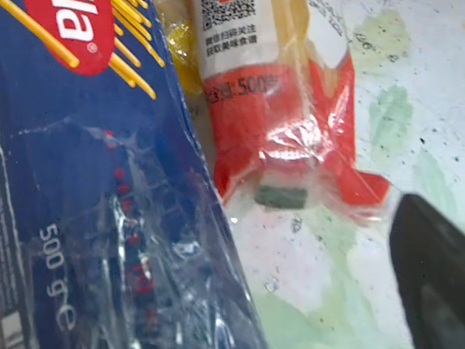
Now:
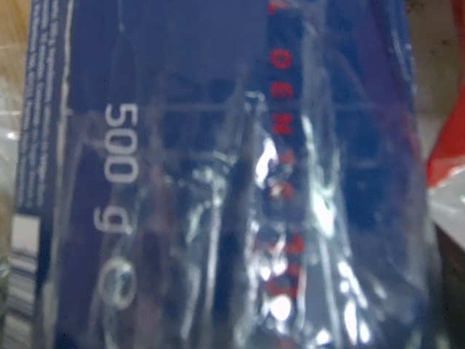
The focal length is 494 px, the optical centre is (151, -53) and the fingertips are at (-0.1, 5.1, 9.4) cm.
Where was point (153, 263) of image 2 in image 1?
[81, 298]
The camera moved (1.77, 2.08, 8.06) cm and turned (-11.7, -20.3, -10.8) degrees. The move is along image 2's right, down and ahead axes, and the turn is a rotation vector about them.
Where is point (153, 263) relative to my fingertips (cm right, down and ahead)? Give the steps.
In image 1: (81, 298)
Lens distortion: small, but non-square pixels can throw off triangulation
Depth ≈ 6.2 cm
Right of the camera ≈ 0.0 cm
Down from the camera ≈ 3.7 cm
Offset = (right, down, depth) - fingertips = (0.0, 3.7, 6.2) - (-0.1, 5.1, 9.4) = (0.1, -1.4, -3.2) cm
Between the fingers? no
